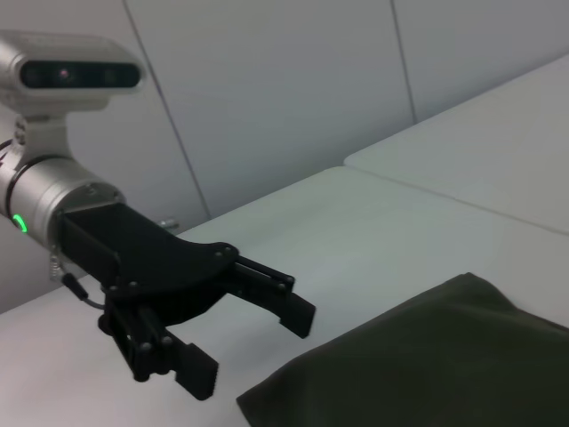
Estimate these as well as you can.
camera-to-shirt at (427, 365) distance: 0.389 m
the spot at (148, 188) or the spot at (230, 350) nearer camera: The spot at (230, 350)
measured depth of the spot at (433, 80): 0.935 m
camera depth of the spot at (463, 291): 0.455 m
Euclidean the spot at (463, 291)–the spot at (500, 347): 0.076 m
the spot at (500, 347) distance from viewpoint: 0.385 m
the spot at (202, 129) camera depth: 0.829 m
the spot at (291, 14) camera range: 0.819 m
